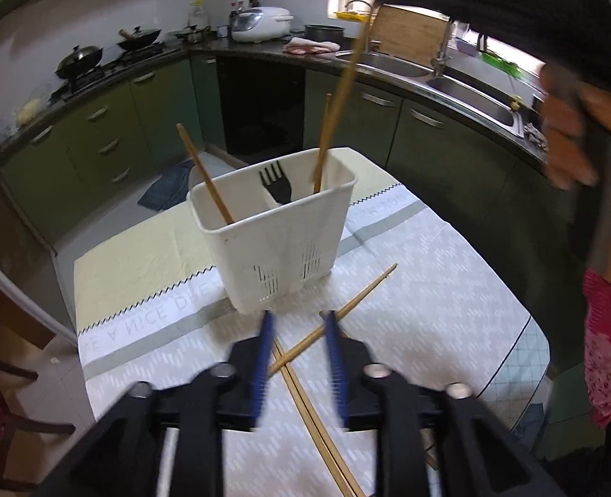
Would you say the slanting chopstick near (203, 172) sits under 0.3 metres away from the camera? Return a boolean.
true
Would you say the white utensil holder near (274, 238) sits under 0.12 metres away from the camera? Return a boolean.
false
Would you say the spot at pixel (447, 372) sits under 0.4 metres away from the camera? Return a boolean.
true
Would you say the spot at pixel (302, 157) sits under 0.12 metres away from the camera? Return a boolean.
false
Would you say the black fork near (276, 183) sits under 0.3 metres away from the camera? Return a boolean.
true
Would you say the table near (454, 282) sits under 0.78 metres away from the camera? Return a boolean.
true
